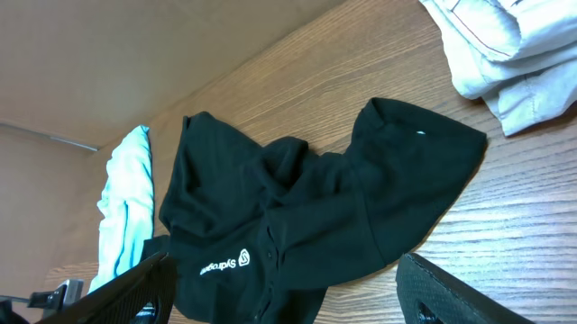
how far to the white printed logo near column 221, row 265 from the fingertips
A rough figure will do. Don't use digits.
Fourteen inches
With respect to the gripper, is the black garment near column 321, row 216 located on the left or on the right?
Right
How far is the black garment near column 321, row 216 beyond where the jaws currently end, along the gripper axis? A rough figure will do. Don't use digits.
Seven inches
